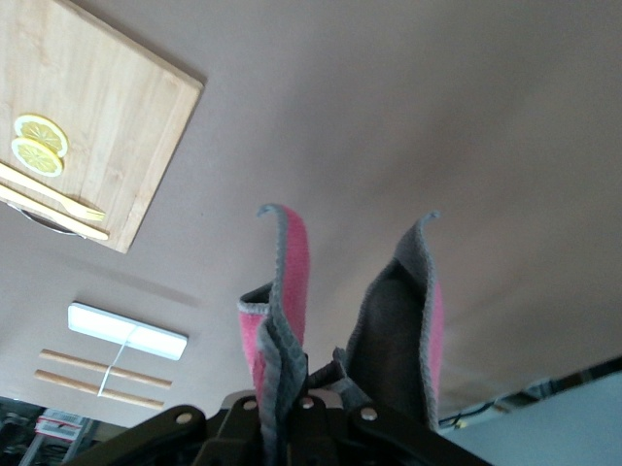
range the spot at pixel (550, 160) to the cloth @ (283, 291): 43.1 cm
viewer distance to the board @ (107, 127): 43.7 cm
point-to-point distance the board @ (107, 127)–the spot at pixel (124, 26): 11.7 cm
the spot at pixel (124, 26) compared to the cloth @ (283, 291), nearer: the cloth @ (283, 291)
